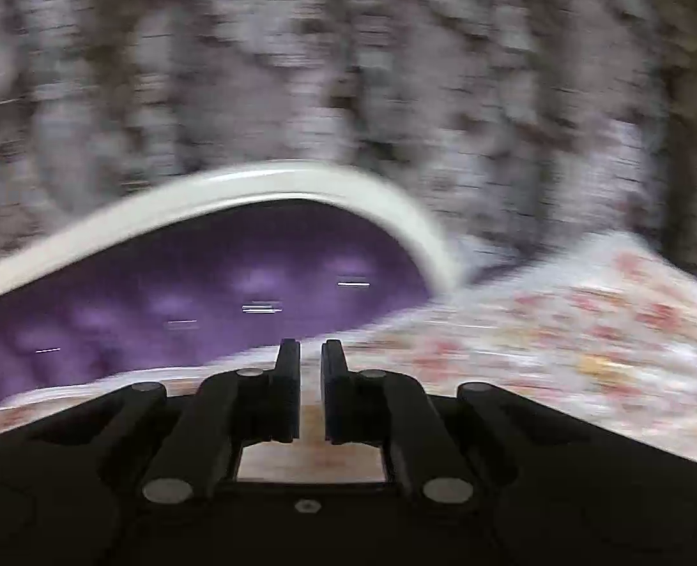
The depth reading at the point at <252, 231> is 482 mm.
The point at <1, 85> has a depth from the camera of 362 mm.
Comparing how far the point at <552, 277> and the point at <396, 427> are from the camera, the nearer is the point at <396, 427>.
